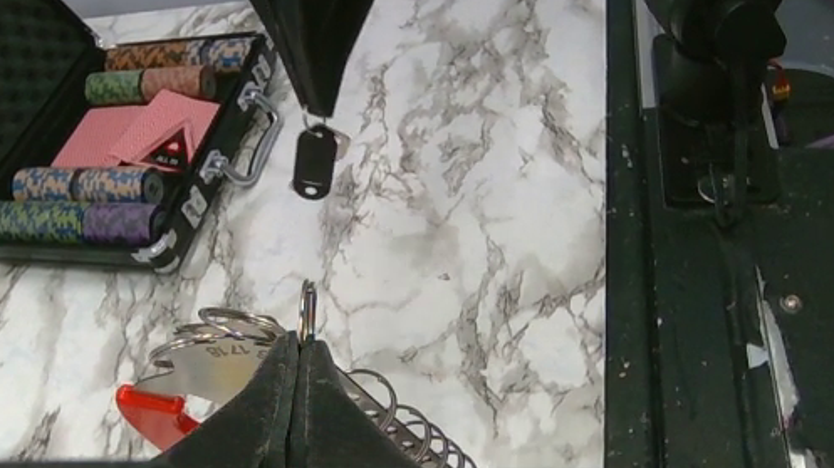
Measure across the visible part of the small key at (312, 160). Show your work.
Actual size ≈ 2.1 cm
Endpoints: (295, 157), (335, 165)
Size in the image = √((335 - 295)² + (165 - 157)²) = 41 px
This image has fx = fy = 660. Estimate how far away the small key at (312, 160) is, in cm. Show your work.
Depth = focal length × actual size / size in the image = 660 × 2.1 / 41 = 33.8 cm
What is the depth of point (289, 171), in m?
0.586
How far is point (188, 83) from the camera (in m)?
0.646
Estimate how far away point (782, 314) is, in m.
0.391
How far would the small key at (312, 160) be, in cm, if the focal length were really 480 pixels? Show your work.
Depth = focal length × actual size / size in the image = 480 × 2.1 / 41 = 24.6 cm
